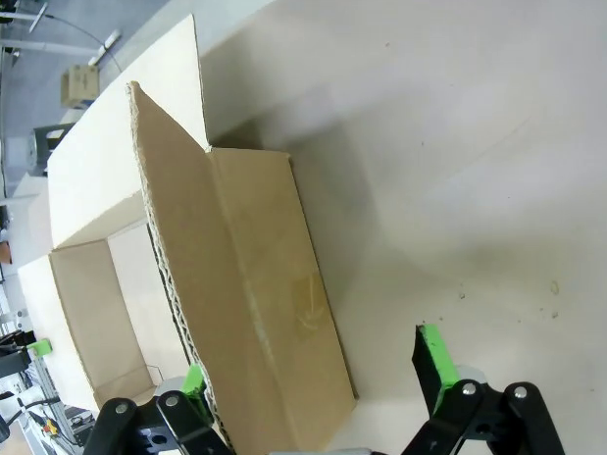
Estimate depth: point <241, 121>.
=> approximately 33.4 centimeters
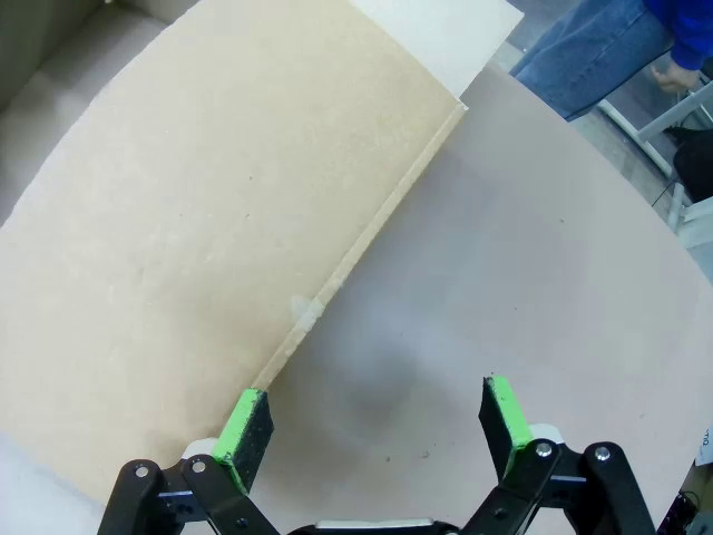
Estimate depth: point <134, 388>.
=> approximately 12.9 centimeters
